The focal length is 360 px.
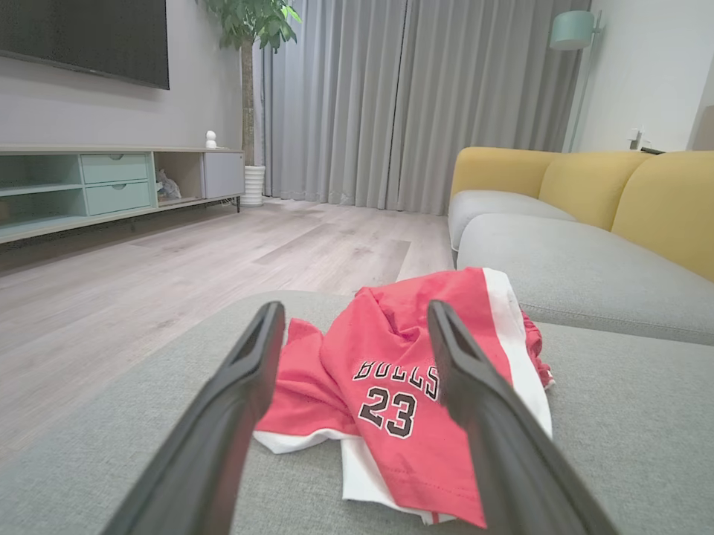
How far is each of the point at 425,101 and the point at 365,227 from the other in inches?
60.36

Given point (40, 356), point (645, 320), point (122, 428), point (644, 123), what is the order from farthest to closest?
1. point (644, 123)
2. point (40, 356)
3. point (645, 320)
4. point (122, 428)

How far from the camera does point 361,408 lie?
0.231 metres

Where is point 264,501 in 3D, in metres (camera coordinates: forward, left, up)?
(0.204, 0.054, -0.137)

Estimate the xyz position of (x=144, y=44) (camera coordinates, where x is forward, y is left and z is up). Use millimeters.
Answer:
(2179, 1281, 1352)

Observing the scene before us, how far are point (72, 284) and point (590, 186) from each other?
92.47 inches

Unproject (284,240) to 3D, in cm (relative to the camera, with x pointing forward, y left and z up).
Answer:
(229.4, 45.6, 17.0)

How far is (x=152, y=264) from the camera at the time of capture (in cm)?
167.3

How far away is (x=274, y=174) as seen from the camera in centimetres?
397.7

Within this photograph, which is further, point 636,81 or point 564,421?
point 636,81

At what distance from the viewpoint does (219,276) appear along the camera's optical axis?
5.218ft

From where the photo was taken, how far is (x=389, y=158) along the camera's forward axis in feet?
12.134

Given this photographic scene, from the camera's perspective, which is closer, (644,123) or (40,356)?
(40,356)

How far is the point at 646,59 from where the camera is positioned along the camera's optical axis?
2.037m

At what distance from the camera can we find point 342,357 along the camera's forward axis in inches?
10.45

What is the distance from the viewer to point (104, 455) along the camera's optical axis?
0.756ft

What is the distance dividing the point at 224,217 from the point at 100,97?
106.9 cm

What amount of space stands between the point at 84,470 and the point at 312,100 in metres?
3.945

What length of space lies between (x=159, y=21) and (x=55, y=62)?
83.0cm

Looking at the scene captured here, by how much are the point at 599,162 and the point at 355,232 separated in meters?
1.481

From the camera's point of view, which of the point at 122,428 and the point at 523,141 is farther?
the point at 523,141

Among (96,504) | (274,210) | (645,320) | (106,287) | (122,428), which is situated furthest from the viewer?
(274,210)

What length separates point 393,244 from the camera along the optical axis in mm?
2391
